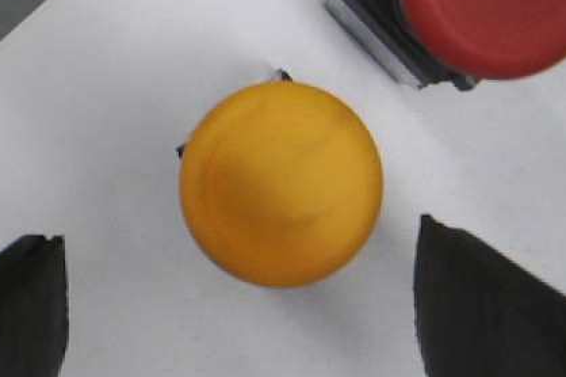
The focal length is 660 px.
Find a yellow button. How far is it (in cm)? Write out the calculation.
Location: (282, 168)
Endpoints: (209, 112), (352, 255)
Apparent size = sqrt((352 - 209)^2 + (255 - 112)^2) = 202 px
Actual size ≈ 3.8 cm
Depth = focal length * actual size / apparent size = 660 * 3.8 / 202 = 12.4 cm
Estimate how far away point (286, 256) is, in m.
0.12
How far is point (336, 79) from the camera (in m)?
0.20
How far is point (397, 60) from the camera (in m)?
0.17
